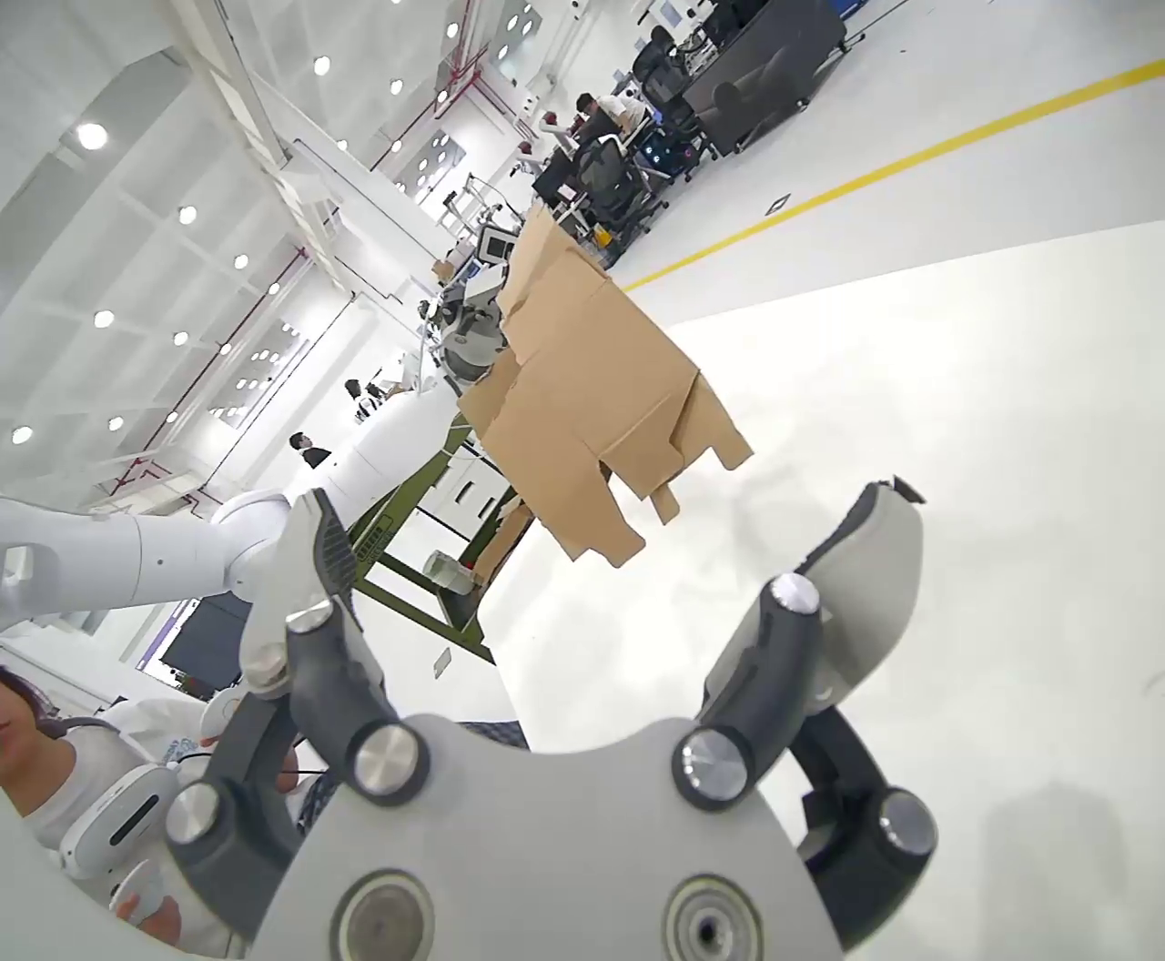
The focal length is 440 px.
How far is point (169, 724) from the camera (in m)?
0.631
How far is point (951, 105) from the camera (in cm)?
152.5
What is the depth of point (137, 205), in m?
3.678
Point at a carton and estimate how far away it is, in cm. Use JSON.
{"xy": [592, 391], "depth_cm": 27.0}
